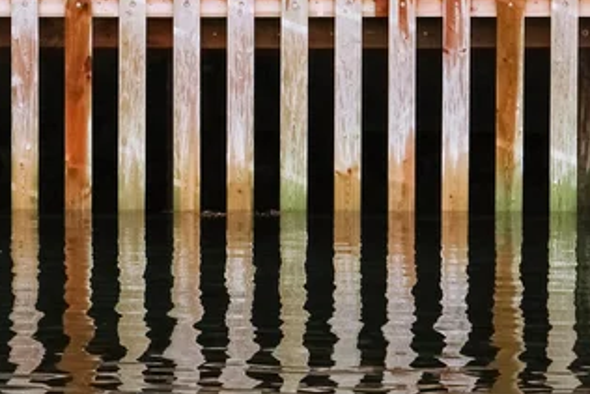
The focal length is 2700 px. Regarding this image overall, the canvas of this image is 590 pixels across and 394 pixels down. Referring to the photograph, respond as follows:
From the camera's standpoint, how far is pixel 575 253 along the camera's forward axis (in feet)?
71.1

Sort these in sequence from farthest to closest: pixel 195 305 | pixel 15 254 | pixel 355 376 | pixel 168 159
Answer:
pixel 168 159, pixel 15 254, pixel 195 305, pixel 355 376

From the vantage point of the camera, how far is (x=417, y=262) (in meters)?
20.7

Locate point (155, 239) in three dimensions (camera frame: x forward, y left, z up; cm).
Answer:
(2269, 117, -36)

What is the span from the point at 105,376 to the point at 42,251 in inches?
297

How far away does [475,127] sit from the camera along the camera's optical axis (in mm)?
30465

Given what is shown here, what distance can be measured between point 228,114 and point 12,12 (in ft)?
6.98

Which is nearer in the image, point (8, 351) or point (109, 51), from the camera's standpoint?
point (8, 351)

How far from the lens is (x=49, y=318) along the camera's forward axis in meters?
16.8

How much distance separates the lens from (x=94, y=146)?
98.4ft

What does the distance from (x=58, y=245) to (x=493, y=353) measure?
7550 mm

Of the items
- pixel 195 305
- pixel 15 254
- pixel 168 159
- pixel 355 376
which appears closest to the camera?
pixel 355 376

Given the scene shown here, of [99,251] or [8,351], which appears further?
[99,251]

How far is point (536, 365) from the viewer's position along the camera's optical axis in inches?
580

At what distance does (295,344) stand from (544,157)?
1520 centimetres

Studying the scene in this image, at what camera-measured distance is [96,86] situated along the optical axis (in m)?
29.3

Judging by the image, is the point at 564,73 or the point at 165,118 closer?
the point at 564,73

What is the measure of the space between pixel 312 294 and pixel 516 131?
19.9 ft

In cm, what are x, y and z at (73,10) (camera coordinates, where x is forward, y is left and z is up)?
(2406, 197, 166)

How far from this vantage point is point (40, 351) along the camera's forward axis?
49.7ft

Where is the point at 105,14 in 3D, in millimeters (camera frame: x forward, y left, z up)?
(24159, 1696, 1638)

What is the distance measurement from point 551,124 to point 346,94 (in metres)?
1.86

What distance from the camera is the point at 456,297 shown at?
1819 cm
